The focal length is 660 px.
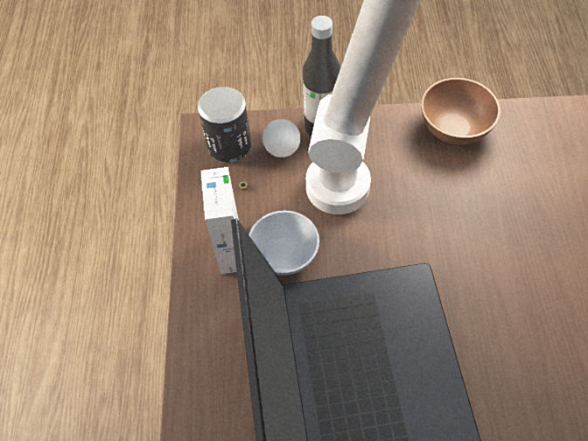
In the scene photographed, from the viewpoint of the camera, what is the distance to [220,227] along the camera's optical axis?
0.89m

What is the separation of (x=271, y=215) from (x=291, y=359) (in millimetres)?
228

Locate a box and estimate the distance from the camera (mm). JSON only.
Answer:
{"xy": [220, 215], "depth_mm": 869}

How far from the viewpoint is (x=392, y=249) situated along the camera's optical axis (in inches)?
39.86

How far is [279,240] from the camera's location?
3.358 feet

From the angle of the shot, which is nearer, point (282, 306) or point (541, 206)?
point (282, 306)

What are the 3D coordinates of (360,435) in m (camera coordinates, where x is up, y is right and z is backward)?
(-0.280, 0.086, -0.856)

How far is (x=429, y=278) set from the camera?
0.97m

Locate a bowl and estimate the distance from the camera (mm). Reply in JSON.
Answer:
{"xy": [459, 110], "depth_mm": 1145}

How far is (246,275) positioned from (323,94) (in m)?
0.38

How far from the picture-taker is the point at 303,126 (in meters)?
1.15

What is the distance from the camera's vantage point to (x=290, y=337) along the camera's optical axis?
0.92m

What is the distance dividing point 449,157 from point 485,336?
12.60 inches

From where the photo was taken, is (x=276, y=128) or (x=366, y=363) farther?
(x=276, y=128)

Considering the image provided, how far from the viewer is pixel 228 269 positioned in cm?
99.3

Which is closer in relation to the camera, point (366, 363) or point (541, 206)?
point (366, 363)

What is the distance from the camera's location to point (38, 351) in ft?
5.64

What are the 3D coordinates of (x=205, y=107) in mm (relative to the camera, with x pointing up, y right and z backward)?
(176, -138, -1030)

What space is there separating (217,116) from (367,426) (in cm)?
50.5

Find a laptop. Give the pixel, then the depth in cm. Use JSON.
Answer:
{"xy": [349, 355], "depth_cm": 91.3}

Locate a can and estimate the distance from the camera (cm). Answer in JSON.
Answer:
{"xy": [225, 123], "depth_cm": 102.1}
